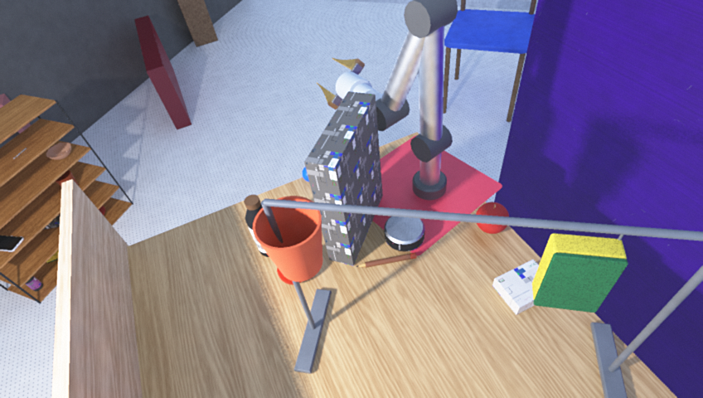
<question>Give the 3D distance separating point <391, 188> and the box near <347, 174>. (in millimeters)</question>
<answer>Around 299 mm.</answer>
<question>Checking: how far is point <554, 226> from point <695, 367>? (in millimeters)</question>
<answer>Around 936 mm.</answer>
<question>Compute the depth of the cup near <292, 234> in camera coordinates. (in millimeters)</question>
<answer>Around 574 mm.</answer>
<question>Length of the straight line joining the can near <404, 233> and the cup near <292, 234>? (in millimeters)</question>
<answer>Around 346 mm.</answer>
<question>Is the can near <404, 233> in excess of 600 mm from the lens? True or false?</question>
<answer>True.</answer>
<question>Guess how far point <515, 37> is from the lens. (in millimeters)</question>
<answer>Around 2174 mm.</answer>
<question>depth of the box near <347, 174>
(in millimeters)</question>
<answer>Around 718 mm.</answer>
